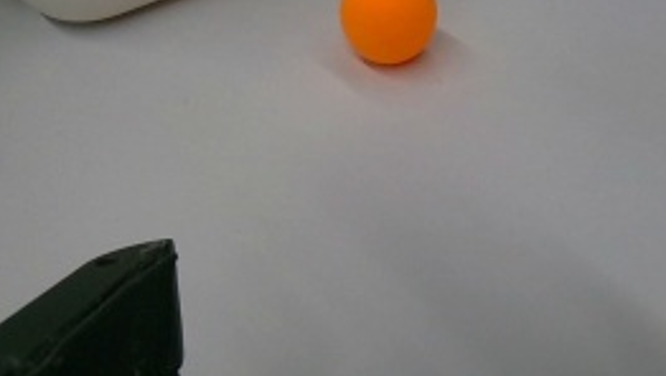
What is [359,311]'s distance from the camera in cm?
15.9

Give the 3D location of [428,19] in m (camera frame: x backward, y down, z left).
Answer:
(-0.221, -0.067, -0.039)

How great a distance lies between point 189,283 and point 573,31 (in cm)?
19.5

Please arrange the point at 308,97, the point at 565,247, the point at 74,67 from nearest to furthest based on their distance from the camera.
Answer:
the point at 565,247 → the point at 308,97 → the point at 74,67

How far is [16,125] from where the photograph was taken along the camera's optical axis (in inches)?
9.20

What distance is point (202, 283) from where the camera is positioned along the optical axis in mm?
172

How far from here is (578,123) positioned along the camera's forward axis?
0.201 meters

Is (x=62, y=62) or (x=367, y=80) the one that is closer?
(x=367, y=80)

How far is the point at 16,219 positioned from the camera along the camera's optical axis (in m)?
0.199

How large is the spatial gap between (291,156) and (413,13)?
7.4 cm

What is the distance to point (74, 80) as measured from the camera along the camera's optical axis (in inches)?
9.89

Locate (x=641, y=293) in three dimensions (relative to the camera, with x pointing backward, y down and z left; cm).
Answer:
(-15.1, 3.1, -9.0)

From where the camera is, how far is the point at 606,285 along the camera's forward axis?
15.4cm

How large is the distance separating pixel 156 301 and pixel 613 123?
0.185 metres

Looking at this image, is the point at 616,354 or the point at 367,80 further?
the point at 367,80

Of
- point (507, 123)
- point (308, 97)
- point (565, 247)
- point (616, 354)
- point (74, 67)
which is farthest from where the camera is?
point (74, 67)

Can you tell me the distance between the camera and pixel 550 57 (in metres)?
0.231

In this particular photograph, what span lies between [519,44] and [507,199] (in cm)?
9.3

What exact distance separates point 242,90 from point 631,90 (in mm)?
158

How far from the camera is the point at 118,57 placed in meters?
0.260

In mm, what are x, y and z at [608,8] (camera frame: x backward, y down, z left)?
(-253, -85, -131)

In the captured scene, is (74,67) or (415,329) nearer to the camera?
(415,329)

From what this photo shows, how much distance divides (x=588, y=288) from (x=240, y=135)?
5.33 inches
